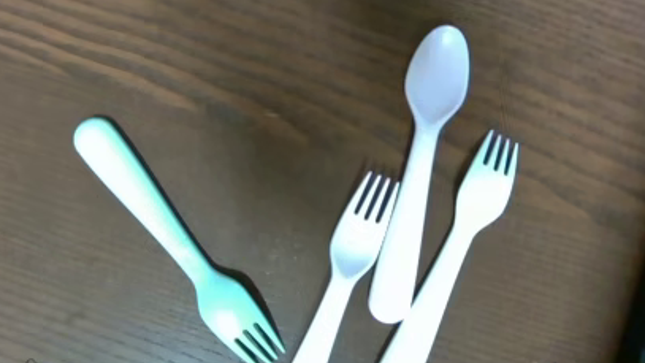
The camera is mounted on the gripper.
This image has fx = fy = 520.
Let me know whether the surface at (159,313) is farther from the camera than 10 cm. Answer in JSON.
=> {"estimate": true}
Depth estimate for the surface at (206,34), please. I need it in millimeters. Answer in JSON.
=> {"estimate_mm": 284}
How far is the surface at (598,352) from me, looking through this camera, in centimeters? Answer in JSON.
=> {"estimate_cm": 27.6}
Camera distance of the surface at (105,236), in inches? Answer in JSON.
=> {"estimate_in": 10.3}
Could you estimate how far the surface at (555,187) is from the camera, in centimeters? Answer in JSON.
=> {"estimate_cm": 28.8}
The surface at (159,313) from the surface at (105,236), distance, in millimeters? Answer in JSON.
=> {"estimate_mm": 49}
